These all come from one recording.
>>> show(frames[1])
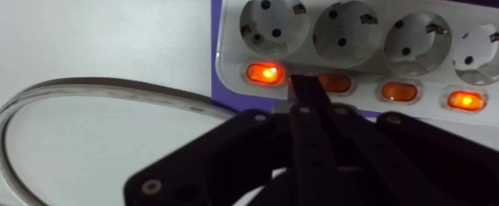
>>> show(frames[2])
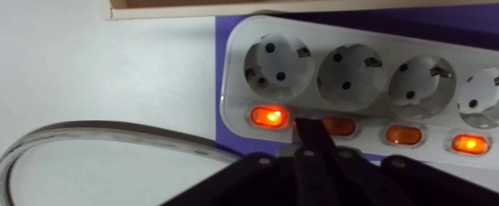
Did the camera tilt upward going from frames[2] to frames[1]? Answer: no
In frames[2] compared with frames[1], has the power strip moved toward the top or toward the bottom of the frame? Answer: toward the bottom
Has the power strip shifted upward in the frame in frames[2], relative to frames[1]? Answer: no
